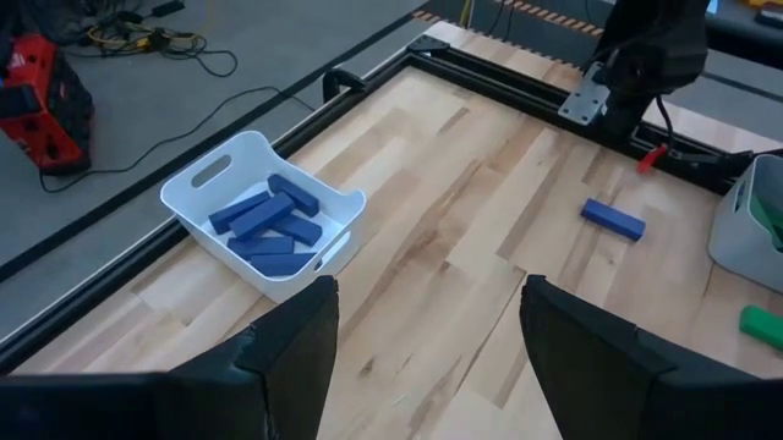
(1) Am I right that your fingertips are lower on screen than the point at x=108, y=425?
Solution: No.
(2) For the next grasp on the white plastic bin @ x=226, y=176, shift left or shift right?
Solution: From what I can see, left.
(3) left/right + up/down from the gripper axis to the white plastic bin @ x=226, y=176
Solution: It's 21.7 cm left and 5.5 cm down in the gripper's frame.
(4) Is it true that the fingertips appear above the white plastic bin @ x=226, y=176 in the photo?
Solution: No.
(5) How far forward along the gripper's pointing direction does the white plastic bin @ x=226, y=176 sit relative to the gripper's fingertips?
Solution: 37.7 cm or so.
